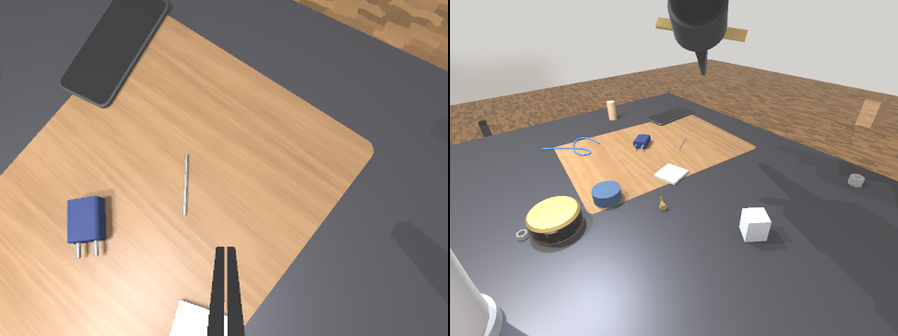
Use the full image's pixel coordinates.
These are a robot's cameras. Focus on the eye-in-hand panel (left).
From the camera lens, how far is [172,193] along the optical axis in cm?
35.4

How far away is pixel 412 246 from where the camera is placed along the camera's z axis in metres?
0.313

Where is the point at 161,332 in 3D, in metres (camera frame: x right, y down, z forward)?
(-0.059, 0.154, 0.319)

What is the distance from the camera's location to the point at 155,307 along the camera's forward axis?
0.326 metres

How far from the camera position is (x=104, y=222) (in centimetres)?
34.7

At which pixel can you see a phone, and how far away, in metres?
[114,47], 0.403 metres

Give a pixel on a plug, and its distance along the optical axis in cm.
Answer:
[86,222], 33.5 cm

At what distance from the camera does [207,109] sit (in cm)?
37.5

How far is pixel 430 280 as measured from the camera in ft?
0.998

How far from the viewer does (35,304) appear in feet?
1.119

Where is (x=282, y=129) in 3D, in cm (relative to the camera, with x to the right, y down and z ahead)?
(6.0, -4.0, 35.8)

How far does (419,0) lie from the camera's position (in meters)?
1.361

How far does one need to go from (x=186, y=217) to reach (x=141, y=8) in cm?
25.6

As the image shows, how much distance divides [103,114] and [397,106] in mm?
313
